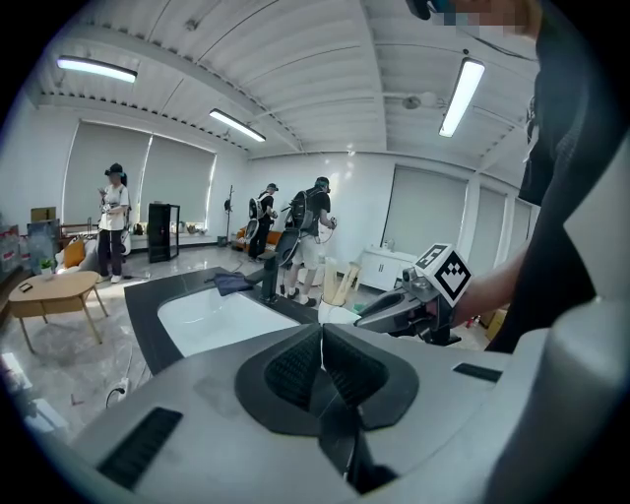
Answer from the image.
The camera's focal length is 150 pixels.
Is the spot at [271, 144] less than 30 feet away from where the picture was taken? yes
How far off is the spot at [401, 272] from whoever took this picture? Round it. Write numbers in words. seven feet
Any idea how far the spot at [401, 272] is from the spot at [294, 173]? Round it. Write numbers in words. eleven feet
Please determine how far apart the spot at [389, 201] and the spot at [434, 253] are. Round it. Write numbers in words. ten feet
